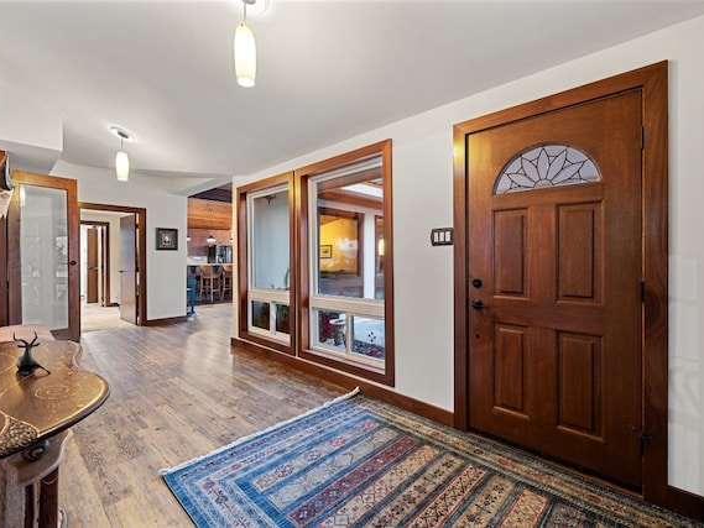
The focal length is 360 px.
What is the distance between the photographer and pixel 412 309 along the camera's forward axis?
270 cm

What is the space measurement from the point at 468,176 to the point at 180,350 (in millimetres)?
4111

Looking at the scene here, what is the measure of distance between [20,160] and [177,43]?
3.16 meters

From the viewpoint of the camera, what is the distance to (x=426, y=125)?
259 cm

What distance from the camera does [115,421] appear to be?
2651 mm

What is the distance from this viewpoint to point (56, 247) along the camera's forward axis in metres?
4.91

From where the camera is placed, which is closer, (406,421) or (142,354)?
(406,421)

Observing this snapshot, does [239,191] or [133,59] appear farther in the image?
[239,191]

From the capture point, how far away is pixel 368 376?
3063 mm

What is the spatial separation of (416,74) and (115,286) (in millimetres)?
9479

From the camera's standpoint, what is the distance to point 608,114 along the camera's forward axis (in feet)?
5.84

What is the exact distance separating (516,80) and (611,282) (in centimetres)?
129

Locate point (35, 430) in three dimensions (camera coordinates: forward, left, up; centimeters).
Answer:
(94, 81, -43)

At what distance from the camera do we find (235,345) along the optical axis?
15.6 feet

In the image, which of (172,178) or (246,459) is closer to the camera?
(246,459)

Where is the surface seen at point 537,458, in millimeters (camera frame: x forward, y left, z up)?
(2049, -1094, -1139)

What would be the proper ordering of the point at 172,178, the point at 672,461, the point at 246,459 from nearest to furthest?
1. the point at 672,461
2. the point at 246,459
3. the point at 172,178

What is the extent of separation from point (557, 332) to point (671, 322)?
51 centimetres

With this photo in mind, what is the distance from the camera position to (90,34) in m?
2.28

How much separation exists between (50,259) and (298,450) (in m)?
4.73

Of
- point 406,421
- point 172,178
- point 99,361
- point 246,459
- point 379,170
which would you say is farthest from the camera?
point 172,178

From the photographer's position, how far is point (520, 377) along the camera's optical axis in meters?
2.12

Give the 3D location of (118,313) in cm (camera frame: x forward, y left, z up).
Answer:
(779, 496, -105)
